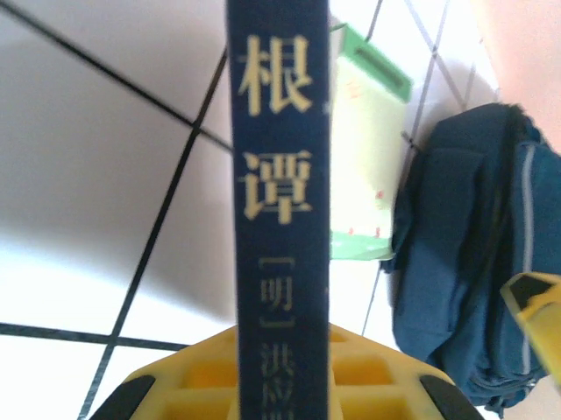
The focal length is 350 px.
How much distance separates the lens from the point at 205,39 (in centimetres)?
16.2

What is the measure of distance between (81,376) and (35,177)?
3.12 inches

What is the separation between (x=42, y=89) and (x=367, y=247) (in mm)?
204

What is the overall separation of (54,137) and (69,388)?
0.096 meters

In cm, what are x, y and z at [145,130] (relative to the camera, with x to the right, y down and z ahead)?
(-5.7, -3.4, 14.6)

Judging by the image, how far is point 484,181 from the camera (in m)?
0.274

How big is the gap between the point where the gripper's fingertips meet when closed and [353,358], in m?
0.027

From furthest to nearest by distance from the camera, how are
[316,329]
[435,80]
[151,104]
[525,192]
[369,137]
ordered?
[435,80] → [525,192] → [369,137] → [151,104] → [316,329]

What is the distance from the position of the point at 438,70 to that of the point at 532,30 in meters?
0.194

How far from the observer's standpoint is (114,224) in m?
0.140

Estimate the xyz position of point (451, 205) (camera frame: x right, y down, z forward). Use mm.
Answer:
(133, -5, 266)

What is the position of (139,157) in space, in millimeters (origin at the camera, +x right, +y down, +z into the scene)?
(-58, -23, 145)

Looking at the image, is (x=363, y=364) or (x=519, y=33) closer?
(x=363, y=364)

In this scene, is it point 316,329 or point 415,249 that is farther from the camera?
point 415,249

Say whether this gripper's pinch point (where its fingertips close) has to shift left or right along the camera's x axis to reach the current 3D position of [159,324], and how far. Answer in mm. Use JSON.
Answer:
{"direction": "left", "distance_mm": 56}

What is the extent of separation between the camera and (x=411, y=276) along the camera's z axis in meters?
0.278

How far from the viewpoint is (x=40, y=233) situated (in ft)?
0.403

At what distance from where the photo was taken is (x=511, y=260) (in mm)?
274

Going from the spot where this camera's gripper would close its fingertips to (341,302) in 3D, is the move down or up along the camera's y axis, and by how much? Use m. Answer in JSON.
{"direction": "down", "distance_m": 0.033}

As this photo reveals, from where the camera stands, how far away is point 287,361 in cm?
5.3

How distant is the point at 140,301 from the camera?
150mm

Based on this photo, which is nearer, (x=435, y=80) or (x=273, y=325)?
(x=273, y=325)

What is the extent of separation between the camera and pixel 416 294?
0.909 ft

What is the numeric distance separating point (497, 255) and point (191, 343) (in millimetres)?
241

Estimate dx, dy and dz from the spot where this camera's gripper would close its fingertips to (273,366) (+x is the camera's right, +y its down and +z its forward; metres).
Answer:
(-0.002, -0.010, -0.041)

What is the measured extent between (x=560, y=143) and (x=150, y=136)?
747mm

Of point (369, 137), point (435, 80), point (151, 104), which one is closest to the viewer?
point (151, 104)
